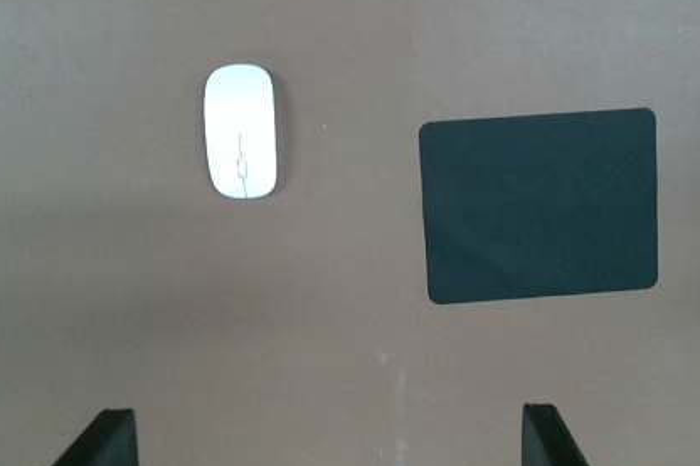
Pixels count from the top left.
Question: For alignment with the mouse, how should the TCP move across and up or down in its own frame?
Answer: Move 10 centimetres to the left and 10 centimetres up to align with the mouse.

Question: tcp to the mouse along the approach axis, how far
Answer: Looks like 39 centimetres.

